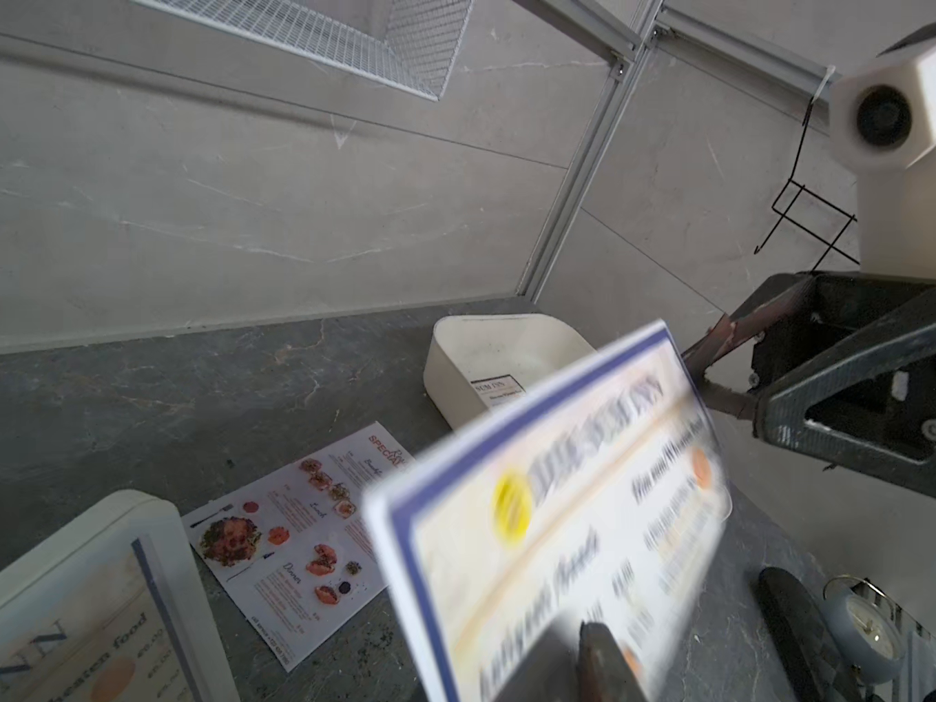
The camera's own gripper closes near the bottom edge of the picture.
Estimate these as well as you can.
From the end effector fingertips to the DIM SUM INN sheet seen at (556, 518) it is 3 cm.
